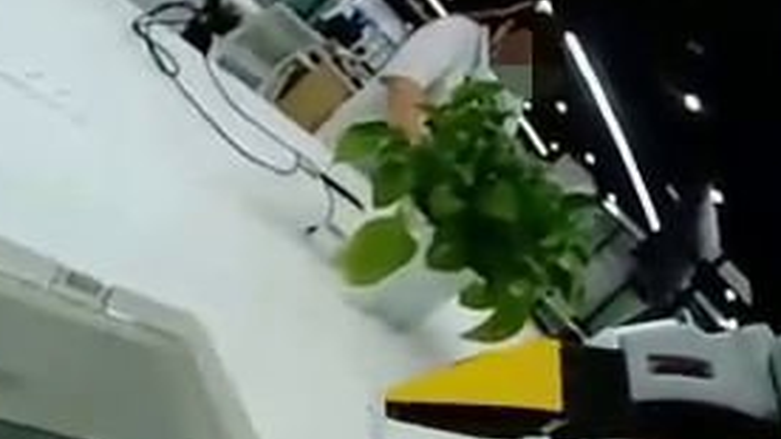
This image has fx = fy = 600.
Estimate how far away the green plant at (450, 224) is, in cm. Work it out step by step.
Actual size ~ 27.8 cm
Opposite edges: (340, 266), (557, 184)
Size in pixels = sqrt((557 - 340)**2 + (266 - 184)**2) = 232 px
Depth = focal length * actual size / size in pixels = 600 * 27.8 / 232 = 71.9 cm
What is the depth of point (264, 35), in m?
2.758
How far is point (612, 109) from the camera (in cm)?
514.8
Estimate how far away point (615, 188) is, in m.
5.599
